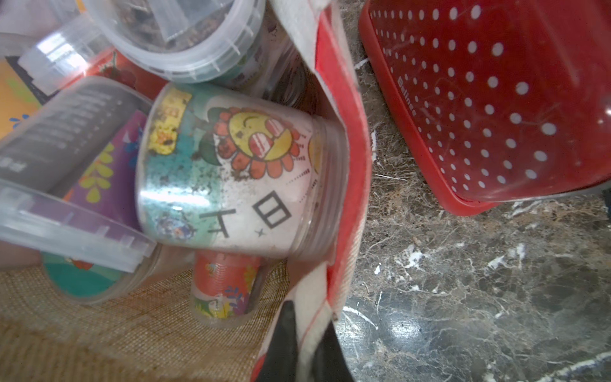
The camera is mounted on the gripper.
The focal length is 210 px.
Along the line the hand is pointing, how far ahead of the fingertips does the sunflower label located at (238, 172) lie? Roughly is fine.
Approximately 2 cm
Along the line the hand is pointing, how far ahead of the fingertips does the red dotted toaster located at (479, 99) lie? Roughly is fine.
Approximately 9 cm
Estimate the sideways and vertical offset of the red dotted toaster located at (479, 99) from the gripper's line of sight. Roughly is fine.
12 cm to the right / 7 cm up
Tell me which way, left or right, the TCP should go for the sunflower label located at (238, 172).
Left
